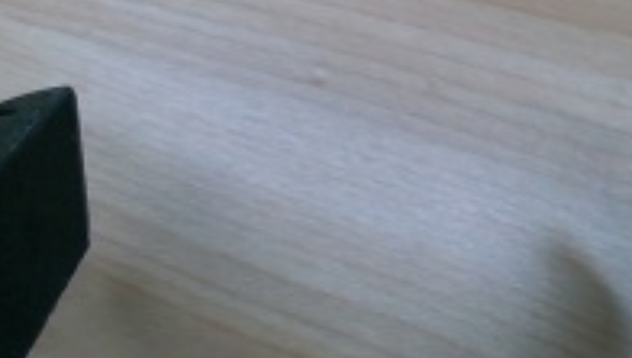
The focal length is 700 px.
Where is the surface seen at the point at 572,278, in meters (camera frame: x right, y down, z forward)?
(0.040, 0.015, 0.112)

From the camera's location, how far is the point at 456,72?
12.7 cm

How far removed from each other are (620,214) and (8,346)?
0.093m

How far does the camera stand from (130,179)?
0.117m

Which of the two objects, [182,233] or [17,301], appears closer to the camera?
[17,301]

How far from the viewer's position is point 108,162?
11.9 centimetres

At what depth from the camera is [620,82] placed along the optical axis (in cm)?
12.7

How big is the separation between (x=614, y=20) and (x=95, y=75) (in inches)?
3.85

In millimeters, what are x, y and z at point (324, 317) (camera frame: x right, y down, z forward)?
(1, 21, 109)

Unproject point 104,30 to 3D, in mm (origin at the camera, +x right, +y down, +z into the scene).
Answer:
(-40, -28, 129)

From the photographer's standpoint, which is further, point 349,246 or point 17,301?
point 349,246

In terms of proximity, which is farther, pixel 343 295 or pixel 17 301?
pixel 343 295

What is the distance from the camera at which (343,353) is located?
107 mm

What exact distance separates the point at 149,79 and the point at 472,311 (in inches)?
2.66

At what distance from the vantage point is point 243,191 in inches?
4.60

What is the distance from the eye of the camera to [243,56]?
0.127 m

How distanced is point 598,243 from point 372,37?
5.3 cm

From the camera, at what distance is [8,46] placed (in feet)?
0.417

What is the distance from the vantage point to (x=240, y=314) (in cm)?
10.9

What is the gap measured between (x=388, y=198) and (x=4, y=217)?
0.203 ft
